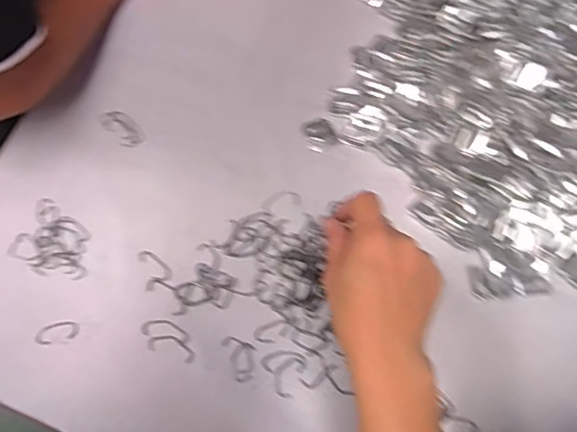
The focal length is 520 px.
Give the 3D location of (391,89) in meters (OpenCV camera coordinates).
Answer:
(0.102, -0.129, 0.562)

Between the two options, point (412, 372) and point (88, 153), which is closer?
point (412, 372)

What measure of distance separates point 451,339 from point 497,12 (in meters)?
0.339

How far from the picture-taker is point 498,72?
553 mm

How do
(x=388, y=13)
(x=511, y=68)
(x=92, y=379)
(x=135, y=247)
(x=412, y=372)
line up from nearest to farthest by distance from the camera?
(x=412, y=372) < (x=92, y=379) < (x=135, y=247) < (x=511, y=68) < (x=388, y=13)

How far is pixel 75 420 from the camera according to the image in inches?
16.02

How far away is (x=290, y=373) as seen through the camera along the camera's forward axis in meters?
0.448

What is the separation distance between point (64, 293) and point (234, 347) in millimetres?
163

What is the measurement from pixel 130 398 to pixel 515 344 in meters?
0.330

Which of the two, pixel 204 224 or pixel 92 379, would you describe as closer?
pixel 92 379

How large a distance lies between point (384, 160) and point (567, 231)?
0.578 ft

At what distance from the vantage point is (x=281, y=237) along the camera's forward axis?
1.630 feet

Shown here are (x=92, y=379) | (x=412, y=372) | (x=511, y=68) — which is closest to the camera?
(x=412, y=372)

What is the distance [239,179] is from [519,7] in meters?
0.333

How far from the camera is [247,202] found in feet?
1.670

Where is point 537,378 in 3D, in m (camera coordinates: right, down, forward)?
(0.201, 0.134, 0.458)

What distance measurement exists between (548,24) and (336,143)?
0.235 m

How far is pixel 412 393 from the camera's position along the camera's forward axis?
30.9 cm

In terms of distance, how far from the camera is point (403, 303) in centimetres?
32.7

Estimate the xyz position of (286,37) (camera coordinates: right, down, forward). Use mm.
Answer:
(-6, -199, 596)

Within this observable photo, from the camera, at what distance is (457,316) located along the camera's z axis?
483 mm

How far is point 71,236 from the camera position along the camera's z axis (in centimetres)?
47.4

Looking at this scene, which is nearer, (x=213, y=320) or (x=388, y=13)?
(x=213, y=320)
